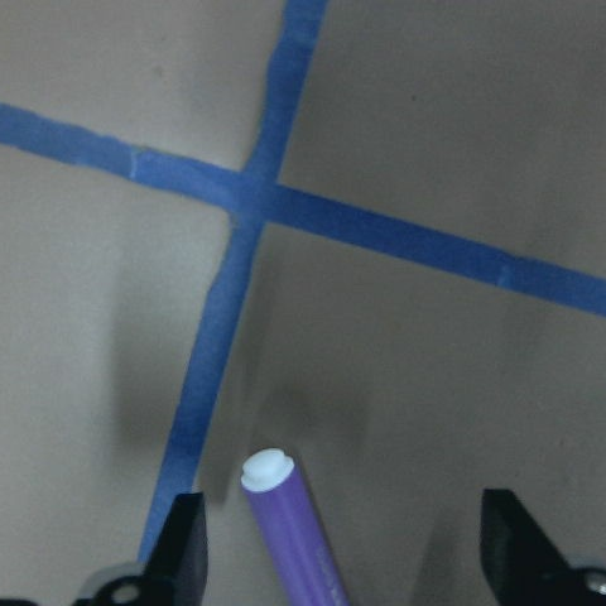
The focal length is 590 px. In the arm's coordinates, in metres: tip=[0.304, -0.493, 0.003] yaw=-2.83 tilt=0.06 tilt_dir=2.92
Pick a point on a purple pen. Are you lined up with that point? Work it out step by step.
Purple pen: at (294, 535)
Going straight down, the gripper lands at: (336, 494)
Error right in the image ≈ -0.013 m
Error up in the image ≈ -0.007 m
Image right, in the arm's axes = (cos(yaw), sin(yaw)) = (cos(-2.83), sin(-2.83)) = (-0.952, -0.307)
Image up, in the arm's axes = (-sin(yaw), cos(yaw)) = (0.307, -0.952)
Move = error right × image right + error up × image up = -0.013 × (-0.952, -0.307) + (-0.007) × (0.307, -0.952) = (0.010, 0.011) m
Target = tip + move = (0.304, -0.493) + (0.010, 0.011) = (0.314, -0.482) m
Length of the move = √(0.010² + 0.011²) = 0.015 m
Lined up (within 0.02 m)? 0.015 < 0.02, so yes
